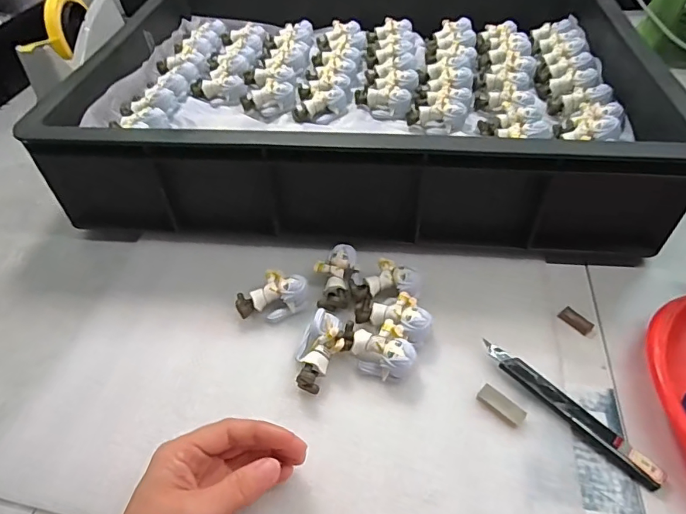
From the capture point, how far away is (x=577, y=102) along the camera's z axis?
49.6cm

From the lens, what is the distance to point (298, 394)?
1.184 feet

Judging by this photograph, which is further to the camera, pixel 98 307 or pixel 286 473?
pixel 98 307

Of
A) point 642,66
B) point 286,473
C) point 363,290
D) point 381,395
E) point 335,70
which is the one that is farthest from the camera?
point 335,70

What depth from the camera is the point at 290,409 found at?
353mm

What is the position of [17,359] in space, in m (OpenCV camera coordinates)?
(-0.279, 0.088, 0.395)

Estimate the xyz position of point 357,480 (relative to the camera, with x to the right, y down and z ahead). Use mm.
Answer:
(10, 151, 315)

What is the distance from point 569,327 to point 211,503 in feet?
1.01

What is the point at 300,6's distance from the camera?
2.221 feet

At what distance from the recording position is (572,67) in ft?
1.77

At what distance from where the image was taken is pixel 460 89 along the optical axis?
0.52 metres

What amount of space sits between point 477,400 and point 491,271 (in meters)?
0.13

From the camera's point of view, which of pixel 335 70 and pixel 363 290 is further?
pixel 335 70

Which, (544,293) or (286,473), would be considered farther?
(544,293)

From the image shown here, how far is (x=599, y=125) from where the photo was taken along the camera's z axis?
1.470 ft

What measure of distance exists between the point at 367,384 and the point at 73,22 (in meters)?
0.66

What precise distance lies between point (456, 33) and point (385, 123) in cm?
19.4

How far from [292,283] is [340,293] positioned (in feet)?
0.14

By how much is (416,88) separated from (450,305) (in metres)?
0.27

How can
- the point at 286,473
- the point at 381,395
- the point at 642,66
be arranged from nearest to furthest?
the point at 286,473 → the point at 381,395 → the point at 642,66

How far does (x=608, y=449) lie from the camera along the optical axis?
1.051 feet

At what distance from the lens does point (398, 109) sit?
20.57 inches

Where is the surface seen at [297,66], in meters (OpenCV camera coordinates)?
(-0.057, -0.239, 0.583)
